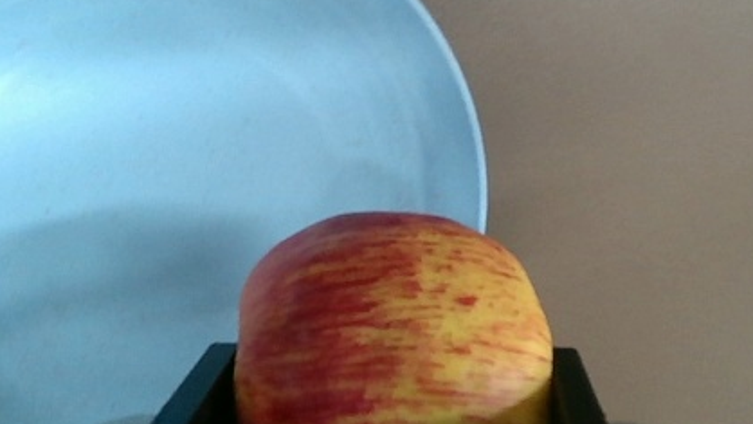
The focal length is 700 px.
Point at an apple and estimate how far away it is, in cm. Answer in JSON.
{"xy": [391, 361], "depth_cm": 12.1}
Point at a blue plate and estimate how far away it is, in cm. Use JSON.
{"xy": [132, 69], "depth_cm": 19.6}
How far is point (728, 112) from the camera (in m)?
0.319
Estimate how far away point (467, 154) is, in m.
0.230
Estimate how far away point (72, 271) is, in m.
0.198
